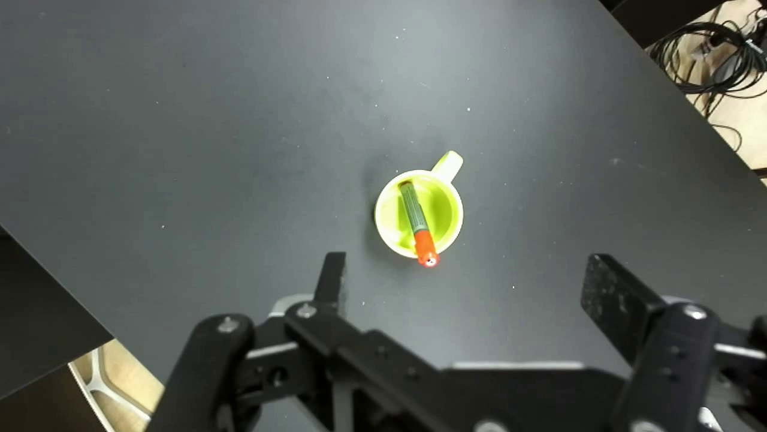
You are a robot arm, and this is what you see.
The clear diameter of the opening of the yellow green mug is 76 millimetres.
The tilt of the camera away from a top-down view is 3°.
